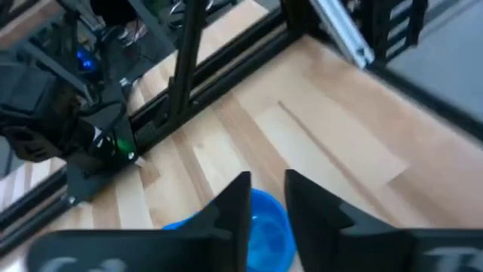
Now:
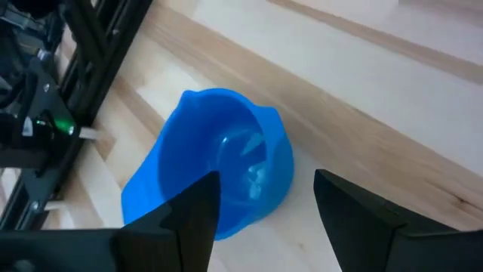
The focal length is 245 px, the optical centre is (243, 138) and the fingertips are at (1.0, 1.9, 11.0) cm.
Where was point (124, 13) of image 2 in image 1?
[206, 93]
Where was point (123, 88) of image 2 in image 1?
[181, 141]
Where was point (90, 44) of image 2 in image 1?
[175, 100]
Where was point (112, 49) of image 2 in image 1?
[187, 113]
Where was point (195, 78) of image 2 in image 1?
[241, 161]
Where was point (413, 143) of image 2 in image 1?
out of view
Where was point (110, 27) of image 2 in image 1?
[192, 95]
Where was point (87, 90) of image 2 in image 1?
[155, 131]
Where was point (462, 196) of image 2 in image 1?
out of view
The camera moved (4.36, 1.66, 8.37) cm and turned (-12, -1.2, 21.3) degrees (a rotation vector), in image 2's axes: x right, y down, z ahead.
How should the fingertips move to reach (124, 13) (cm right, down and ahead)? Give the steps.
In image 1: (206, 93)
Lens distortion: small
Without the rotation = (206, 93) rotated by (12, 1.2, -21.3) degrees = (185, 56)
Shift in x = 185 - 124 = 61 px
Pixels from centre = 185 - 243 = -58 px
Depth = (focal length × move right - pixels from centre × move ahead) / shift = (245 × 4.36 - (-58) × 8.37) / 61 = (1068.2 - (-485.46)) / 61 = 1553.66 / 61 = 25.5 cm
Right of the camera ≈ -12.7 cm
Down from the camera ≈ -13.0 cm
Offset = (right, down, depth) - fingertips = (-12.7, -13.0, 25.5) - (1.0, 1.9, 11.0) = (-13.7, -14.9, 14.5) cm
Between the fingers? no
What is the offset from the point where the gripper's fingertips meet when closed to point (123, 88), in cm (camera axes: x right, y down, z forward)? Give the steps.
In image 1: (181, 141)
Lens distortion: small
Without the rotation = (181, 141) rotated by (12, 1.2, -21.3) degrees = (182, 112)
Shift in x = 182 - 123 = 59 px
Pixels from centre = 182 - 243 = -61 px
Depth = (focal length × move right - pixels from centre × move ahead) / shift = (245 × 4.36 - (-61) × 8.37) / 59 = (1068.2 - (-510.57)) / 59 = 1578.77 / 59 = 26.8 cm
Right of the camera ≈ -13.3 cm
Down from the camera ≈ -5.5 cm
Offset = (right, down, depth) - fingertips = (-13.3, -5.5, 26.8) - (1.0, 1.9, 11.0) = (-14.3, -7.4, 15.8) cm
Between the fingers? no
